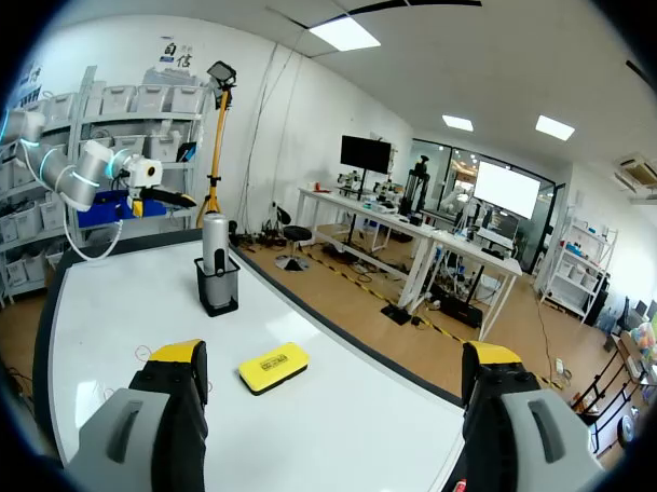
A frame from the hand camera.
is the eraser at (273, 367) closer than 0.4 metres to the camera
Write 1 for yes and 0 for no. 1
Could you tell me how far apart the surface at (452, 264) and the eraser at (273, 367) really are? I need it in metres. 2.89
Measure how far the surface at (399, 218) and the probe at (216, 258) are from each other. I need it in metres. 1.80
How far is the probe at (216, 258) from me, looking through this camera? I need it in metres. 0.38
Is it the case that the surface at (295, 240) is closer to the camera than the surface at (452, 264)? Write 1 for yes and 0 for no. 1
